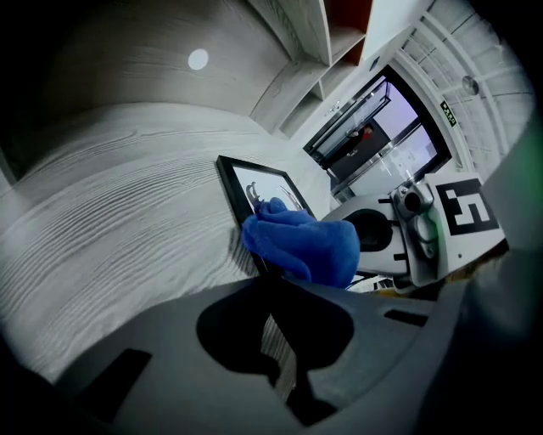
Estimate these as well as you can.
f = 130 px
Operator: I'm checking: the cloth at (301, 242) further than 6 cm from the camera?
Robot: Yes
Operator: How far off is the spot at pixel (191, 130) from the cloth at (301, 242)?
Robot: 24.3 cm
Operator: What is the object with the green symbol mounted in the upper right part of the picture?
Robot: An exit sign
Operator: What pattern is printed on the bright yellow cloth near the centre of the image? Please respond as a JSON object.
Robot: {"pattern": null, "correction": "The cloth near the centre is blue, not yellow, and it shows no printed pattern."}
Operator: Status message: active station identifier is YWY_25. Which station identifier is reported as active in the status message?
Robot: The active station identifier is YWY_25.
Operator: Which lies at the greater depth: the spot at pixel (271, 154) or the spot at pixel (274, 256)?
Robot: The spot at pixel (271, 154)
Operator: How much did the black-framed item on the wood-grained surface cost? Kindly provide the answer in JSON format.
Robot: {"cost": null, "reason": "The price of the framed item cannot be determined from the photograph."}
